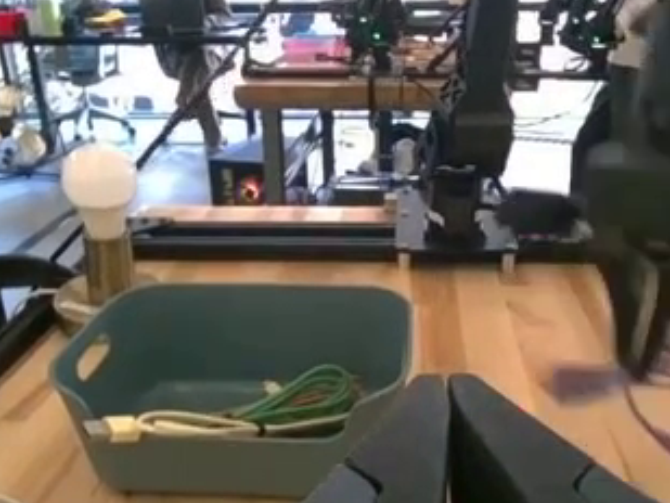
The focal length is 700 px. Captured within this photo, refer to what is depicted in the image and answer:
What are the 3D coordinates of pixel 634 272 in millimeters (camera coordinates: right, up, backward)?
(162, -11, -368)

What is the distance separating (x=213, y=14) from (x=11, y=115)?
1336mm

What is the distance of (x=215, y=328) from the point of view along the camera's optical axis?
1.678 feet

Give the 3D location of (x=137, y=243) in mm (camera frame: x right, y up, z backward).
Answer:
(-215, 7, -789)

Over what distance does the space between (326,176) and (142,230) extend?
2.346 metres

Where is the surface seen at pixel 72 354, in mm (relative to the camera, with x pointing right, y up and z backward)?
(-157, -62, -431)

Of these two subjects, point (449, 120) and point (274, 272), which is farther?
point (274, 272)

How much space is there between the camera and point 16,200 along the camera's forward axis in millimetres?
4008

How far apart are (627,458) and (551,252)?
0.336 meters

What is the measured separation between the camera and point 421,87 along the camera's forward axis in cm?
184.4

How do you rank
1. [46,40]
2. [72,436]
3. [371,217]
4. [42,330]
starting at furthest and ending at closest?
[46,40], [371,217], [42,330], [72,436]

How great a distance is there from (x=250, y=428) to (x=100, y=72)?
13.717 feet

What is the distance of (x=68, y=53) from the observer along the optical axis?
4206 mm

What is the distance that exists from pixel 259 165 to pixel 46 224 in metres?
1.530

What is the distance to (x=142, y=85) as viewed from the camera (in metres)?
4.294

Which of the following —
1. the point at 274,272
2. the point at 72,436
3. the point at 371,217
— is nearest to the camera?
the point at 72,436

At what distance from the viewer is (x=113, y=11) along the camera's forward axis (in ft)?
12.810

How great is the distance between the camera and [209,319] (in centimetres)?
51.0

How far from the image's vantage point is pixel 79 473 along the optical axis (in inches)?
17.45

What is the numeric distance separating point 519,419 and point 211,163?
2.730 meters

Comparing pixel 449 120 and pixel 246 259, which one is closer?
pixel 449 120

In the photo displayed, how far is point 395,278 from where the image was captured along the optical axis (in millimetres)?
713

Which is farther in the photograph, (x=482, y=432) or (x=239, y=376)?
(x=239, y=376)
